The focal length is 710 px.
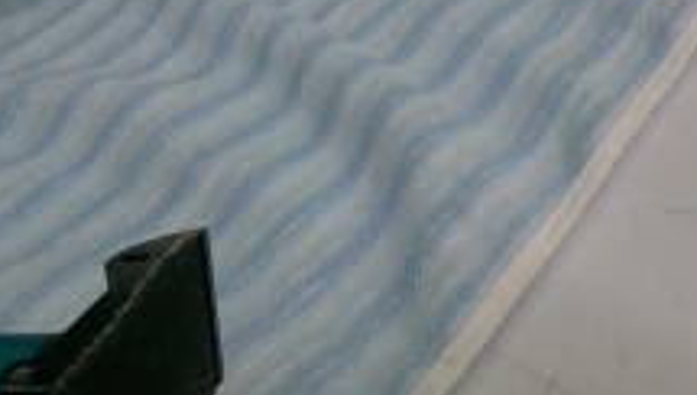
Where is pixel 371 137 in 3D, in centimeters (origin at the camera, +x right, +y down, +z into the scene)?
(0.8, -1.8, 21.7)

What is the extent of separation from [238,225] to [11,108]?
0.104 meters

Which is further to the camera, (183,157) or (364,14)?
(364,14)

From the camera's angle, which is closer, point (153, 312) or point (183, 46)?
point (153, 312)

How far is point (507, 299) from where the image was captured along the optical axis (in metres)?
0.174

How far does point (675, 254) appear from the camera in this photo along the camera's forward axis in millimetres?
173

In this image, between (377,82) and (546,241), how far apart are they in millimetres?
82

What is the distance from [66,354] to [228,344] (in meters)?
0.110

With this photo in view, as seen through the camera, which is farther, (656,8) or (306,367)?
(656,8)

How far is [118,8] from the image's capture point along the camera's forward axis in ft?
0.928

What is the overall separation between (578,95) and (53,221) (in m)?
0.162

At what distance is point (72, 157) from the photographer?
0.233m

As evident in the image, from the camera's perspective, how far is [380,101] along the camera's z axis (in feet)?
0.742

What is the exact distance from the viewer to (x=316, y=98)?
9.13 inches

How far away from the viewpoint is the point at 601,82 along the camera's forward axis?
21.6cm

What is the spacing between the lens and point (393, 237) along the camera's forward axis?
0.191 metres

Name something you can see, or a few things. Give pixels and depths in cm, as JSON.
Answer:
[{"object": "hem", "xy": [510, 289], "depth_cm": 17.5}]

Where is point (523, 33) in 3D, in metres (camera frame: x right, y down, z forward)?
(0.060, -0.055, 0.237)
